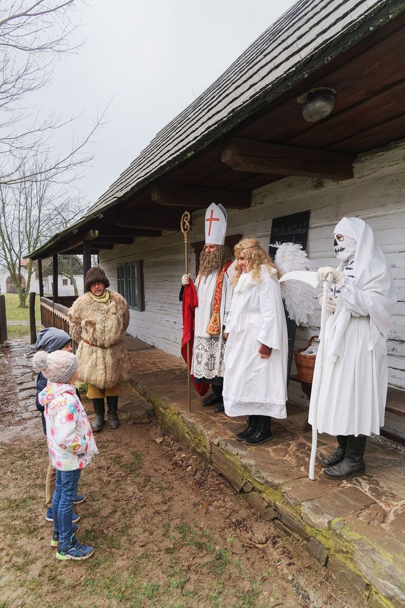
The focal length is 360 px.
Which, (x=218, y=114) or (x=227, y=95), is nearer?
(x=218, y=114)

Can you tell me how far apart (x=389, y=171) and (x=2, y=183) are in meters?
7.74

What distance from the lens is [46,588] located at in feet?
7.22

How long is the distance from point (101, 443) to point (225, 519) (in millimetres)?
1851

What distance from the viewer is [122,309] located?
165 inches

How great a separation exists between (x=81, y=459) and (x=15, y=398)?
13.6ft

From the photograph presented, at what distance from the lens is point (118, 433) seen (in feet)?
14.4

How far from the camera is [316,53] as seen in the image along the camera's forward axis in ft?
6.21

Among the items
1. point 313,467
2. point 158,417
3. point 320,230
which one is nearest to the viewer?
point 313,467

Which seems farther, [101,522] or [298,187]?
[298,187]

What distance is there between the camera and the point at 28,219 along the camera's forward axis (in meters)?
22.5

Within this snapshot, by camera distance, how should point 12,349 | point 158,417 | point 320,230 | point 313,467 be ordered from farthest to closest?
point 12,349, point 158,417, point 320,230, point 313,467

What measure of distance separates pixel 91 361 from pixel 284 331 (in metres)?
2.22

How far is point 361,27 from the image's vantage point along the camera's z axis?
5.52 feet

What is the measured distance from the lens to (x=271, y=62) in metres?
3.33

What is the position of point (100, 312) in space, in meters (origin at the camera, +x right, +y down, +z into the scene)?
(-1.15, 0.10, 4.05)

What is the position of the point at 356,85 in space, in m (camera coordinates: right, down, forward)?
(0.92, -1.31, 2.15)

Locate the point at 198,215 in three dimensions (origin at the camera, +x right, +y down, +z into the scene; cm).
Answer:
(-7, -154, 627)

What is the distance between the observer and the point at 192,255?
21.3 feet

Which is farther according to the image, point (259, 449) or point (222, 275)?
point (222, 275)

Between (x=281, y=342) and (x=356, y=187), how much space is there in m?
1.69

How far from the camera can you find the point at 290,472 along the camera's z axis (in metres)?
2.73

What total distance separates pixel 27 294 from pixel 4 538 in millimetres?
24028
